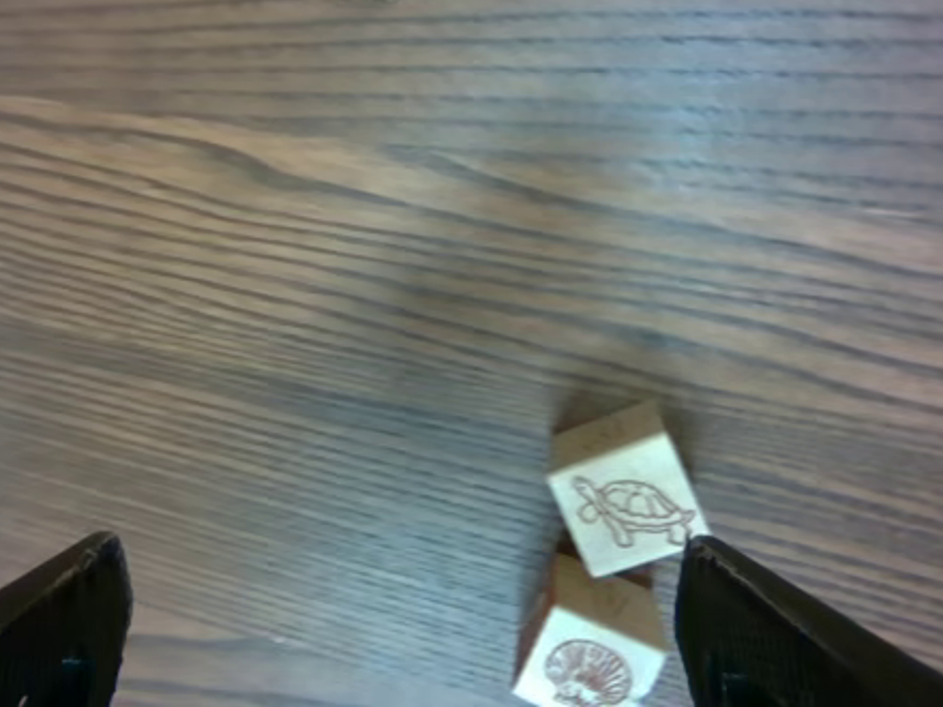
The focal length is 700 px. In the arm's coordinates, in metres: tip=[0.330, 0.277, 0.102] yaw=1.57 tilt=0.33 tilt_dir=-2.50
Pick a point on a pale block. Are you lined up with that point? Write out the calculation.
Pale block: pixel (616, 478)
Going straight down, the gripper lands at: (475, 378)
Error right in the picture ~ 0.038 m
Error up in the picture ~ -0.018 m
Picture right, in the arm's axes = (cos(yaw), sin(yaw)) = (cos(1.57), sin(1.57)) = (0.001, 1.000)
Picture up, in the arm's axes = (-sin(yaw), cos(yaw)) = (-1.000, 0.001)
Move = error right * picture right + error up * picture up = 0.038 * (0.001, 1.000) + (-0.018) * (-1.000, 0.001) = (0.018, 0.038) m
Goal = tip + move = (0.330, 0.277) + (0.018, 0.038) = (0.348, 0.315) m
Distance to move = sqrt(0.018**2 + 0.038**2) = 0.042 m
Lined up (within 0.02 m)? 0.042 >= 0.02, so no
